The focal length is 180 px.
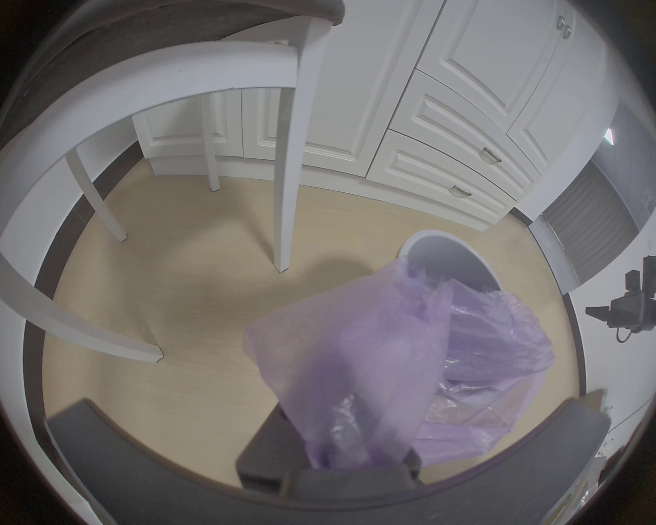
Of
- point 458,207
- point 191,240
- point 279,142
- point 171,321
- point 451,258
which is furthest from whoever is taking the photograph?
point 458,207

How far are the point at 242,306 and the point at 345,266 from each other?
0.266 metres

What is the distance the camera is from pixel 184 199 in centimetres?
44.6

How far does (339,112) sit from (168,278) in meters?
0.590

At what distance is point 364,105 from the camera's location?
360mm

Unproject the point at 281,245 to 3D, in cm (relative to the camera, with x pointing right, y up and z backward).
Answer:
(-8.5, 3.3, -31.5)

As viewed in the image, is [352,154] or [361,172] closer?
[352,154]

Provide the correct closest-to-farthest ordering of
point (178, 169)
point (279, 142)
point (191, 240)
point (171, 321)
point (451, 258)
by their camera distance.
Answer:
point (279, 142), point (451, 258), point (171, 321), point (191, 240), point (178, 169)

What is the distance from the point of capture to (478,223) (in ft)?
2.390

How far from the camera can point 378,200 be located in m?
0.652

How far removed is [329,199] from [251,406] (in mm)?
602

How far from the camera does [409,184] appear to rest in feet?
1.875

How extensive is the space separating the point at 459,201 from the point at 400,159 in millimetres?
355

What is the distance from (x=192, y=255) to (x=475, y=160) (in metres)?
0.915

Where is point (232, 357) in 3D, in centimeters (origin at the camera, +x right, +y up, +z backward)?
(-18.2, -17.9, -28.7)

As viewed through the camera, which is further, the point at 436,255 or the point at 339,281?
the point at 339,281

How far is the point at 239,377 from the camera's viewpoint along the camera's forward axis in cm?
27.2

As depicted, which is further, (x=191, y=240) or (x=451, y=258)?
(x=191, y=240)

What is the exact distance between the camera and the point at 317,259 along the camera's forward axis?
0.448 metres

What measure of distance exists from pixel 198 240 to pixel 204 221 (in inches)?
2.60

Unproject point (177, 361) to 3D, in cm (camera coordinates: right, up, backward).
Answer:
(-29.1, -19.1, -25.0)

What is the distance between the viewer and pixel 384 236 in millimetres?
555

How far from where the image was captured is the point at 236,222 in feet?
1.467
